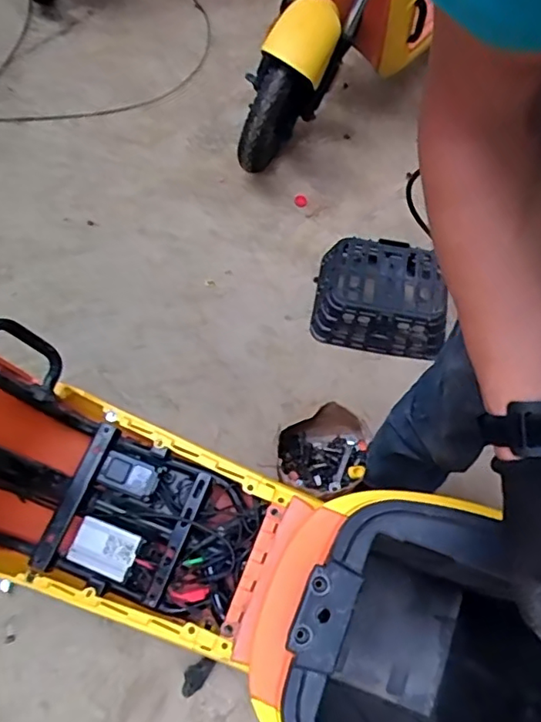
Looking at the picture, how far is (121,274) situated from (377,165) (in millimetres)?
742

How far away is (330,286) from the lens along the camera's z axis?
1.242 meters

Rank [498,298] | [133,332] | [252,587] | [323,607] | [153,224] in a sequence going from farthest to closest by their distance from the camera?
[153,224] → [133,332] → [252,587] → [323,607] → [498,298]

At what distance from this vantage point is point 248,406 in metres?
1.207

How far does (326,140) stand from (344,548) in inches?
54.74

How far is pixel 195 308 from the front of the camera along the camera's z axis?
4.462 feet

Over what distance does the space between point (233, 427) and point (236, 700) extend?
1.629 ft

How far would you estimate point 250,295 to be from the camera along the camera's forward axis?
1366 mm

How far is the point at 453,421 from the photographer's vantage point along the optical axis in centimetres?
61.3

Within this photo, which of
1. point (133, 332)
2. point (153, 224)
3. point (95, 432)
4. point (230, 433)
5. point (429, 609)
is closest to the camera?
point (429, 609)

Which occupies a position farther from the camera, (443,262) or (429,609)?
(429,609)

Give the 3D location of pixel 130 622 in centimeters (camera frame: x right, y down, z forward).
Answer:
(-19.6, 36.7, 79.8)

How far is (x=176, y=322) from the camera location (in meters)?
1.348

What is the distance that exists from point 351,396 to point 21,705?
82.4cm

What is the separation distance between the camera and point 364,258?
1309 millimetres

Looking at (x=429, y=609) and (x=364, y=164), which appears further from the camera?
(x=364, y=164)

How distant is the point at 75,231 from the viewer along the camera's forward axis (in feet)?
4.868

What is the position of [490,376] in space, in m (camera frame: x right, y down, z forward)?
(0.142, 0.010, 0.355)

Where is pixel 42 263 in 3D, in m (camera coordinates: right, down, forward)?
(-0.560, -0.239, 1.419)

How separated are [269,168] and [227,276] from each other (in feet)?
1.247

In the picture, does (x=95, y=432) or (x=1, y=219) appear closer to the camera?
(x=95, y=432)

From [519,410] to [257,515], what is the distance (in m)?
0.569

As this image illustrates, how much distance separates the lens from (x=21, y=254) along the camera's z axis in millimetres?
1434
